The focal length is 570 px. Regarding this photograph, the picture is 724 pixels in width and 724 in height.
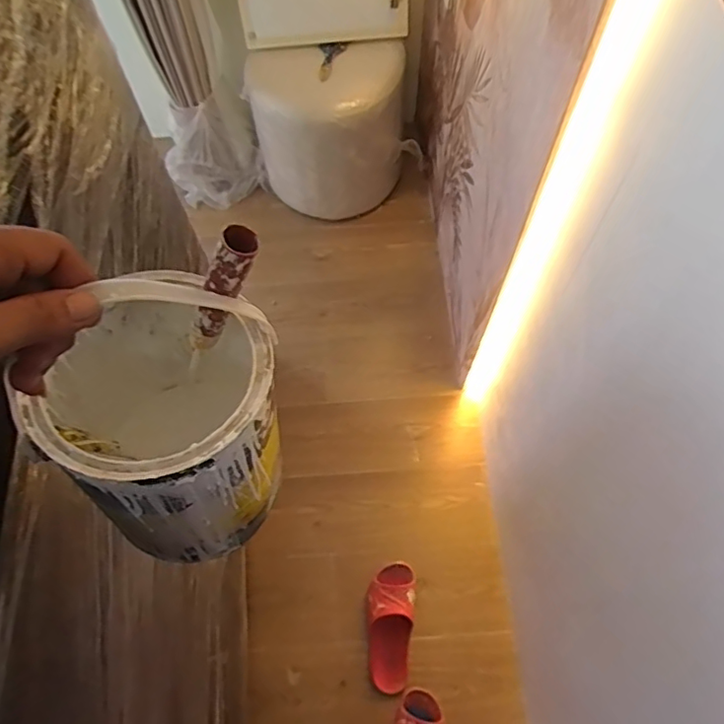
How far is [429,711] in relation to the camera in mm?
1273

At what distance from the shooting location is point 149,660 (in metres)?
0.725

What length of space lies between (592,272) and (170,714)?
2.742 ft

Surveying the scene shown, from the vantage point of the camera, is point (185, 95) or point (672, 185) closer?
point (672, 185)

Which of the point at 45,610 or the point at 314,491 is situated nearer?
the point at 45,610

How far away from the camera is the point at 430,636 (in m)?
1.366

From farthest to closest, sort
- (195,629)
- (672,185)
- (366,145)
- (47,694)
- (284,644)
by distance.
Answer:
1. (366,145)
2. (284,644)
3. (195,629)
4. (672,185)
5. (47,694)

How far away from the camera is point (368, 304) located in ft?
5.774

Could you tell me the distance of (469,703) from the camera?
1292 millimetres

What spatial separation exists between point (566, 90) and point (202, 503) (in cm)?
68.4

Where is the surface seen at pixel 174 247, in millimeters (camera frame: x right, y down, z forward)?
(-352, -215, 1071)

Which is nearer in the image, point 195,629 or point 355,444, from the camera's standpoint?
point 195,629

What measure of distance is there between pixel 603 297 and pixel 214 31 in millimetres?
1289

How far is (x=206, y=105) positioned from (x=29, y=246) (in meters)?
1.582

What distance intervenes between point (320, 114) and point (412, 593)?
1.231m

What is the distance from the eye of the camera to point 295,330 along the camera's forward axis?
65.66 inches

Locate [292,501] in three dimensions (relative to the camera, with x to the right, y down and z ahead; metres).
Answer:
(-0.177, 0.356, 1.459)

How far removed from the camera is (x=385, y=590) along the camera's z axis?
134.3 centimetres

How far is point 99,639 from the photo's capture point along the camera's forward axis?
0.594 meters

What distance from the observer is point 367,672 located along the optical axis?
4.270ft

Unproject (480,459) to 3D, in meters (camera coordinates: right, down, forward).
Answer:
(0.332, 0.271, 1.599)

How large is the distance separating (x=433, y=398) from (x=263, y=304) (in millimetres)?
575

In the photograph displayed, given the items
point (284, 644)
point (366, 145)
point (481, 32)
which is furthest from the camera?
point (366, 145)
